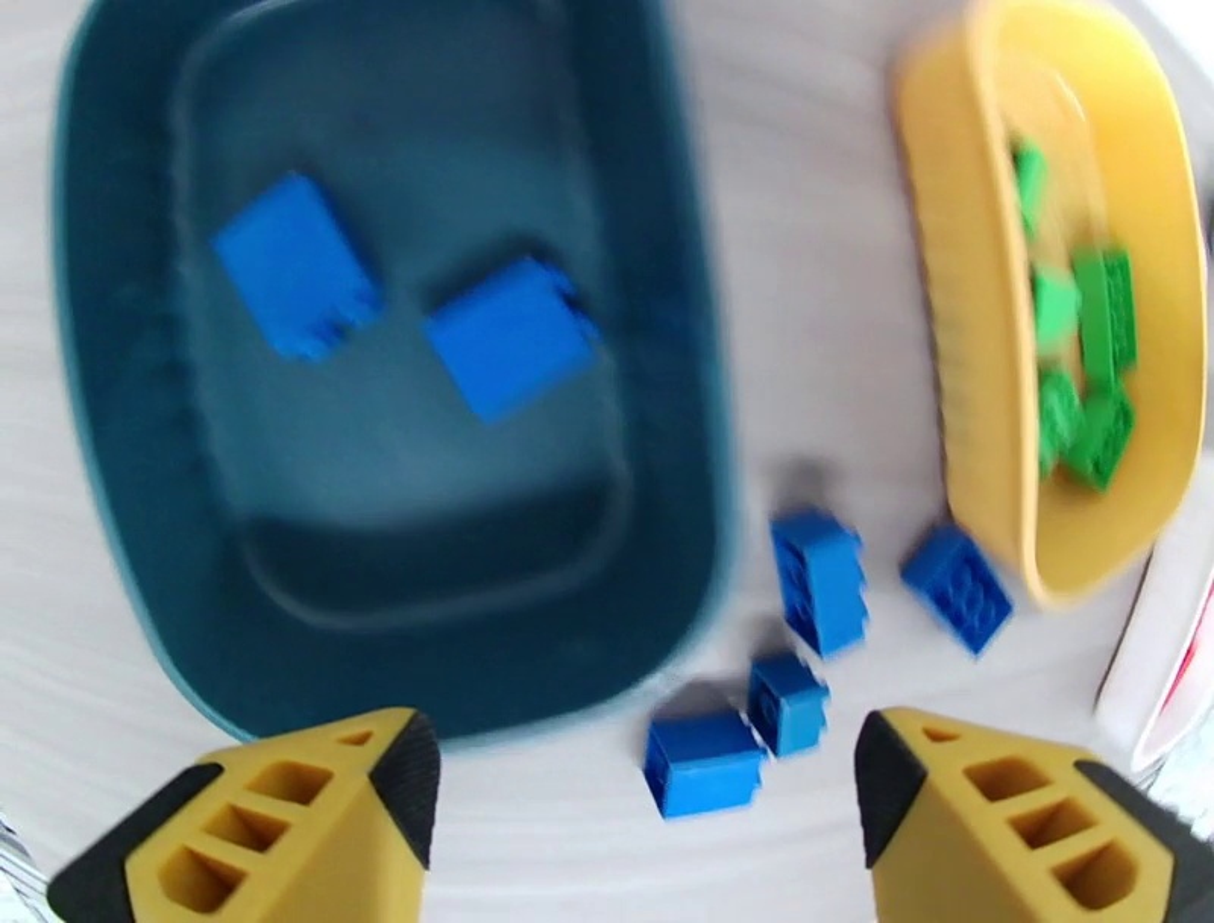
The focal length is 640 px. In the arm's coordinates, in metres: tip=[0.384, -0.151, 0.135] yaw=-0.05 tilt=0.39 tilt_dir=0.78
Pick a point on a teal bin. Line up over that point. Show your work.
Teal bin: at (339, 545)
Spot straight below the gripper: (529, 530)
Error right in the picture ~ -0.065 m
Error up in the picture ~ -0.003 m
Picture right, in the arm's axes = (cos(yaw), sin(yaw)) = (cos(-0.05), sin(-0.05)) = (0.999, -0.050)
Picture up, in the arm's axes = (-sin(yaw), cos(yaw)) = (0.050, 0.999)
Move = error right * picture right + error up * picture up = -0.065 * (0.999, -0.050) + (-0.003) * (0.050, 0.999) = (-0.065, 0.000) m
Goal = tip + move = (0.384, -0.151) + (-0.065, 0.000) = (0.319, -0.151) m
Distance to move = sqrt((-0.065)**2 + 0.000**2) = 0.065 m
Lined up before moving (within 0.02 m)? 0.065 >= 0.02, so no
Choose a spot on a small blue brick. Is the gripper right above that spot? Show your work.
Small blue brick: at (950, 574)
Spot straight below the gripper: (529, 530)
Error right in the picture ~ 0.171 m
Error up in the picture ~ -0.032 m
Picture right, in the arm's axes = (cos(yaw), sin(yaw)) = (cos(-0.05), sin(-0.05)) = (0.999, -0.050)
Picture up, in the arm's axes = (-sin(yaw), cos(yaw)) = (0.050, 0.999)
Move = error right * picture right + error up * picture up = 0.171 * (0.999, -0.050) + (-0.032) * (0.050, 0.999) = (0.169, -0.041) m
Goal = tip + move = (0.384, -0.151) + (0.169, -0.041) = (0.553, -0.192) m
Distance to move = sqrt(0.169**2 + (-0.041)**2) = 0.174 m
Lined up (within 0.02 m)? 0.174 >= 0.02, so no
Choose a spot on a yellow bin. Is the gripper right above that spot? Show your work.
Yellow bin: at (1059, 72)
Spot straight below the gripper: (529, 530)
Error right in the picture ~ 0.234 m
Error up in the picture ~ 0.204 m
Picture right, in the arm's axes = (cos(yaw), sin(yaw)) = (cos(-0.05), sin(-0.05)) = (0.999, -0.050)
Picture up, in the arm's axes = (-sin(yaw), cos(yaw)) = (0.050, 0.999)
Move = error right * picture right + error up * picture up = 0.234 * (0.999, -0.050) + 0.204 * (0.050, 0.999) = (0.244, 0.192) m
Goal = tip + move = (0.384, -0.151) + (0.244, 0.192) = (0.628, 0.041) m
Distance to move = sqrt(0.244**2 + 0.192**2) = 0.310 m
Lined up (within 0.02 m)? 0.310 >= 0.02, so no
